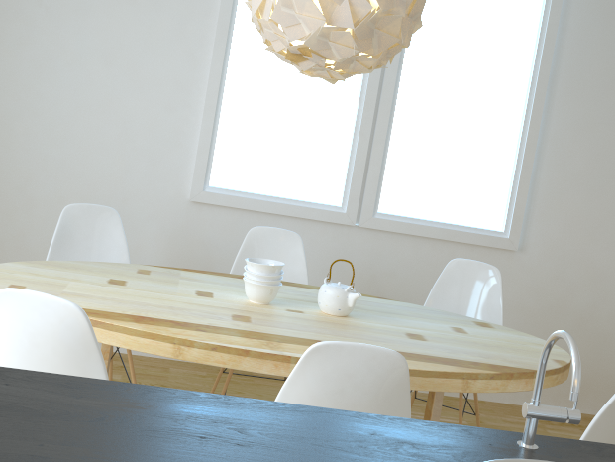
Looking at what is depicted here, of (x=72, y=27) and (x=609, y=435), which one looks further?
(x=72, y=27)

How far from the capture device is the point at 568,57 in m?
4.95

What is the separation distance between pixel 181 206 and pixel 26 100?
1.00 metres

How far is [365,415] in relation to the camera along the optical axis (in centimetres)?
152

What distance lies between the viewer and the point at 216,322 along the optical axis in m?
2.92

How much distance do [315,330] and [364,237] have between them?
6.45 feet

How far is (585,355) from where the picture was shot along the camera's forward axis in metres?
5.21

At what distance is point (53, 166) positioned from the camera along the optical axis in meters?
4.72

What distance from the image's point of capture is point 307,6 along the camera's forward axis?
279 cm

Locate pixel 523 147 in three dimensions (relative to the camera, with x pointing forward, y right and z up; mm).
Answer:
(4958, 1226, 476)

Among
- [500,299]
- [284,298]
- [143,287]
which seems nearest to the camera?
[143,287]

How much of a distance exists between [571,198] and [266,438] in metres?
4.08

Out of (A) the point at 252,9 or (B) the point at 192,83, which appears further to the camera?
(B) the point at 192,83

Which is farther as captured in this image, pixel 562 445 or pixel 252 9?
pixel 252 9

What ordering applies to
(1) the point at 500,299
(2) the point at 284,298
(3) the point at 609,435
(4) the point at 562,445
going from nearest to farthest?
(4) the point at 562,445 < (3) the point at 609,435 < (2) the point at 284,298 < (1) the point at 500,299

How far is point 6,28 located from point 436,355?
3.00 m

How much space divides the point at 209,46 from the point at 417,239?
159cm

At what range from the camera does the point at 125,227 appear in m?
4.81

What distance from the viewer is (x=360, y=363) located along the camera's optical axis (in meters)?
2.24

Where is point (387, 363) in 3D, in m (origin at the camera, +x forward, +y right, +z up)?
(2.25, 0.20, -0.33)

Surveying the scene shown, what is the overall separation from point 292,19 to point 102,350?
4.44ft

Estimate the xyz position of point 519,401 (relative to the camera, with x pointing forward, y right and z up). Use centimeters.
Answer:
(520, 124, -99)

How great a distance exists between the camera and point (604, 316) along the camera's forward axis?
5.18 meters
